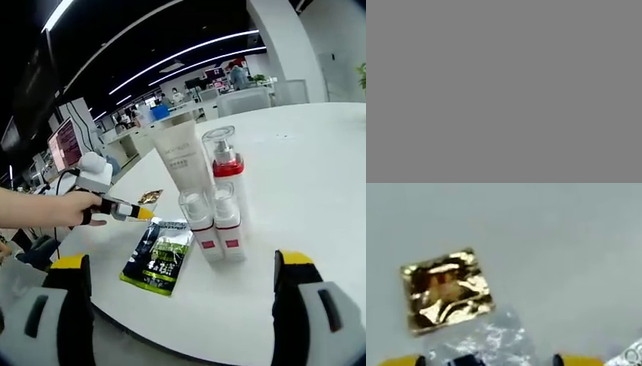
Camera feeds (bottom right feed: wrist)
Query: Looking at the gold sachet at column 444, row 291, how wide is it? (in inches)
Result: 2.5 in.
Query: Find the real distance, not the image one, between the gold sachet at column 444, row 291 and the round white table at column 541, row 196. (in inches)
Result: 6.4 in.
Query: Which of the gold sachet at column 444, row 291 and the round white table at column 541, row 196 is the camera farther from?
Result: The round white table.
